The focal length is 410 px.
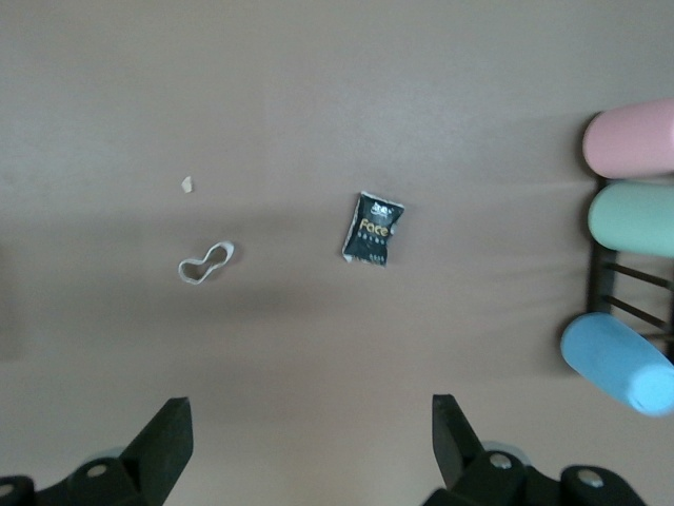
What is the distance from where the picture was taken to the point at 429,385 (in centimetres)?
51.8

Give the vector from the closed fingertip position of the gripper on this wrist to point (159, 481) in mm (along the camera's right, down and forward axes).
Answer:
(-44, 9, -42)

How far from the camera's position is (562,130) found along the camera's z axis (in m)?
0.453

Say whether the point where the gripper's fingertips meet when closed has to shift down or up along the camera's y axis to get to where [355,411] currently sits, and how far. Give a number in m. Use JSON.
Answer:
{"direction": "down", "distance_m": 0.143}

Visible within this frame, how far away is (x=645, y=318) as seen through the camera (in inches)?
17.87

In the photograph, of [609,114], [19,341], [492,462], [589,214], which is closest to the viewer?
[492,462]

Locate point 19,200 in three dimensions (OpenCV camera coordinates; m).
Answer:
(-0.375, -0.063, 0.473)

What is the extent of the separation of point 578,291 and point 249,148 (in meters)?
0.427

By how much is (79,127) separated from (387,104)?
34.7 centimetres

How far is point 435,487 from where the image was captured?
549 mm

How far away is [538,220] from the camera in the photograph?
1.556ft

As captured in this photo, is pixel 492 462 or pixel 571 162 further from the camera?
pixel 571 162

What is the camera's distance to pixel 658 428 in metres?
0.529

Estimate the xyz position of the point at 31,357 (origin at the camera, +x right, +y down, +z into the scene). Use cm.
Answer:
(-39.2, 13.1, 51.3)

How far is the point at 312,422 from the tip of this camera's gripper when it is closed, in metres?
0.400

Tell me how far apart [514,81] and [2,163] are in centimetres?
58.5

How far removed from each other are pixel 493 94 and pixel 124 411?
596 millimetres

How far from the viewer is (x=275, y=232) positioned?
47.9 centimetres

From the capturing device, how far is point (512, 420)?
52.8cm

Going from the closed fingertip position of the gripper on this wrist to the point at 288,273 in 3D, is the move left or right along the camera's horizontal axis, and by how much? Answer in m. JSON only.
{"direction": "left", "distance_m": 0.051}

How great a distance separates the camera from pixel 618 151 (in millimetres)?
403

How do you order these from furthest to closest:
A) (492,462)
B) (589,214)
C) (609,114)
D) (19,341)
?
1. (19,341)
2. (589,214)
3. (609,114)
4. (492,462)

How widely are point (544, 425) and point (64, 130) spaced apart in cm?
68.8

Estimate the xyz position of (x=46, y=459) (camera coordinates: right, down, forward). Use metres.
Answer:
(-0.393, 0.275, 0.543)

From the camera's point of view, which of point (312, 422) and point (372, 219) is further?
point (312, 422)

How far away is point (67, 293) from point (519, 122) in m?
0.570

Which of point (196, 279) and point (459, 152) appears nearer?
point (459, 152)
